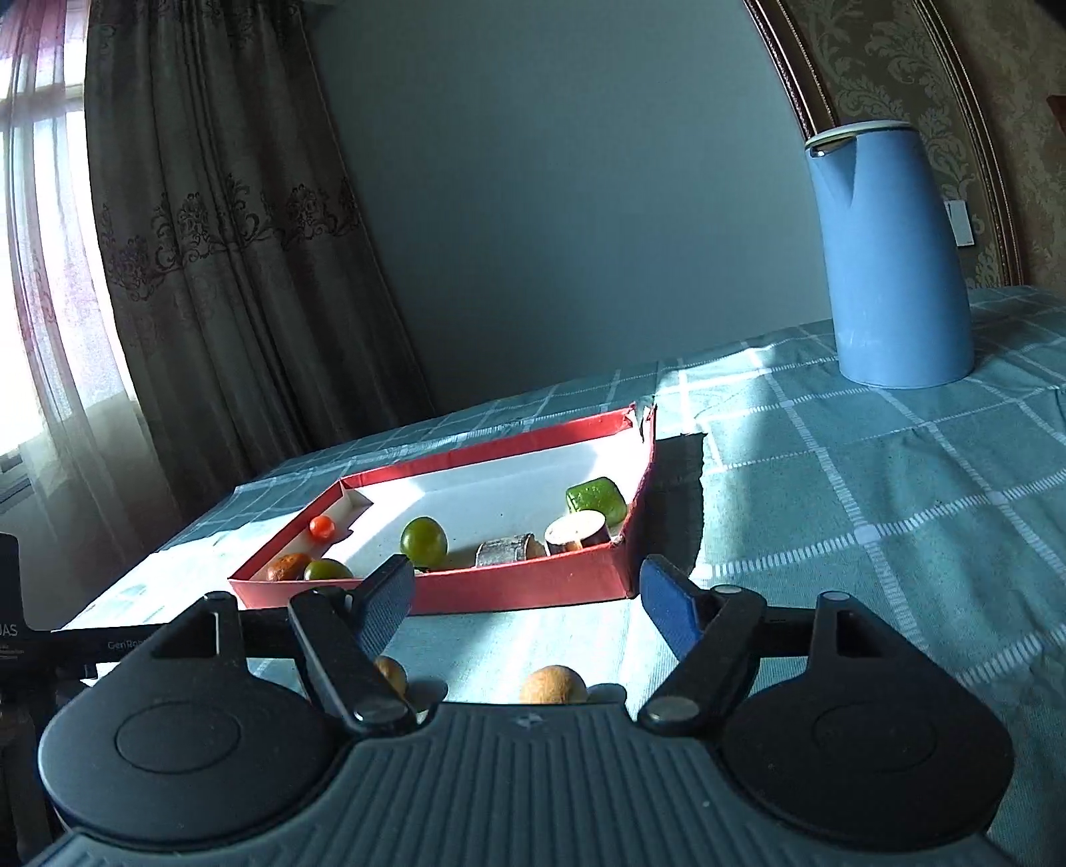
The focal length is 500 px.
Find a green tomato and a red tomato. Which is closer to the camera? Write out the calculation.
Green tomato: at (424, 543), depth ≈ 31.9 cm
Red tomato: at (324, 528), depth ≈ 43.8 cm
Compare the depths: 31.9 < 43.8
Answer: green tomato
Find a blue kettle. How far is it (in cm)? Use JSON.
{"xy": [897, 287], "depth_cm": 31.6}
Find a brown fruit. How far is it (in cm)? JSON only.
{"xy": [290, 567], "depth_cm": 33.8}
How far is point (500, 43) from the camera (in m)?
0.993
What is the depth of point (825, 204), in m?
0.352
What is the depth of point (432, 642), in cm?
26.1
